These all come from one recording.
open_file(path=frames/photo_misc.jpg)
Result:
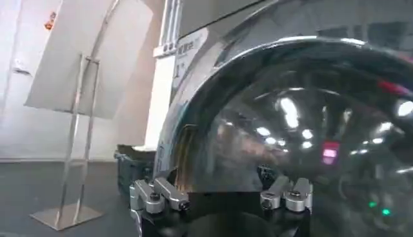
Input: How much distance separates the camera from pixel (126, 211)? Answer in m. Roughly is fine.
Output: About 1.6 m.
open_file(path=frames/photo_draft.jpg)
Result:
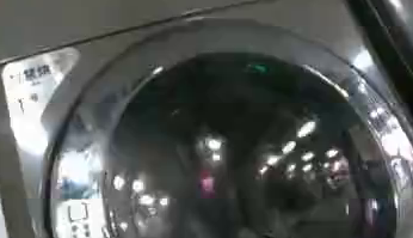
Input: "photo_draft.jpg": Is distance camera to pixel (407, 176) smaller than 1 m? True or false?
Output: true
